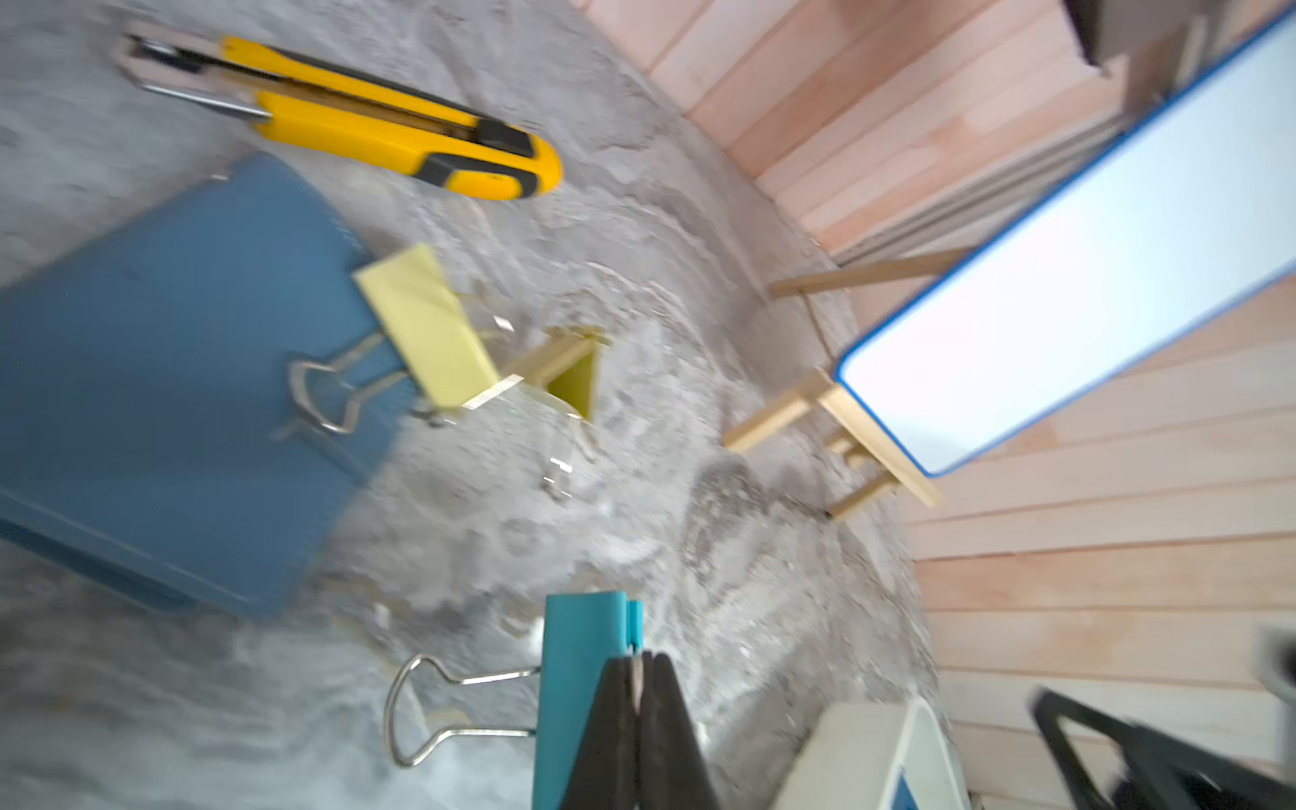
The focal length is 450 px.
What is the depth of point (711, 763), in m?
0.238
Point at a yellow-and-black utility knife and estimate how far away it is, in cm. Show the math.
Position in the image: (317, 105)
Opposite edges: (327, 151), (350, 69)
Apparent span = sqrt((350 - 327)**2 + (151 - 69)**2) = 85 px
Physical span ~ 3.0 cm
Distance = focal length * physical span / apparent span = 450 * 3.0 / 85 = 15.9 cm
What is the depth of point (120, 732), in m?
0.102
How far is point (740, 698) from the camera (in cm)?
27.0
